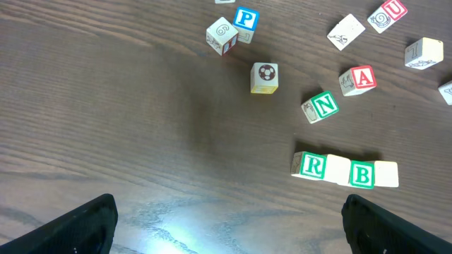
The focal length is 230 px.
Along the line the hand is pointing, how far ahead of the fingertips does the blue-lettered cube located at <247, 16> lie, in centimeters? 25.9 cm from the fingertips.
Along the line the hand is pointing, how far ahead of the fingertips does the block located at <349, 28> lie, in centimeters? 26.4 cm from the fingertips.
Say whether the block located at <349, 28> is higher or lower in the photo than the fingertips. In the photo, the block located at <349, 28> appears higher than the fingertips.
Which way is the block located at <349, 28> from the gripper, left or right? Right, that's it.
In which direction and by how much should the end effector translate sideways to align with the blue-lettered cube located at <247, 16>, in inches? It's 1.0 in right.
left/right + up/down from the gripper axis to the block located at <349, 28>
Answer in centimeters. It's 16.4 cm right and 5.7 cm up in the gripper's frame.
